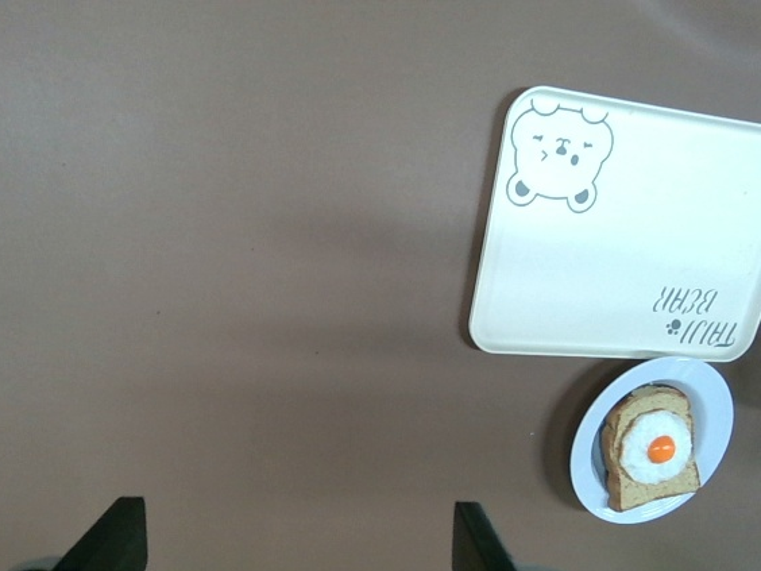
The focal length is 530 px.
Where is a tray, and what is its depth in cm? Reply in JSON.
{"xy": [621, 253], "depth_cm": 56.8}
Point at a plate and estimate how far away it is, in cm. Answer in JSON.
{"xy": [694, 377], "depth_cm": 60.1}
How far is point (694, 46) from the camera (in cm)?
52.1
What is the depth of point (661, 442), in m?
0.601
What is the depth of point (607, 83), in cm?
51.3
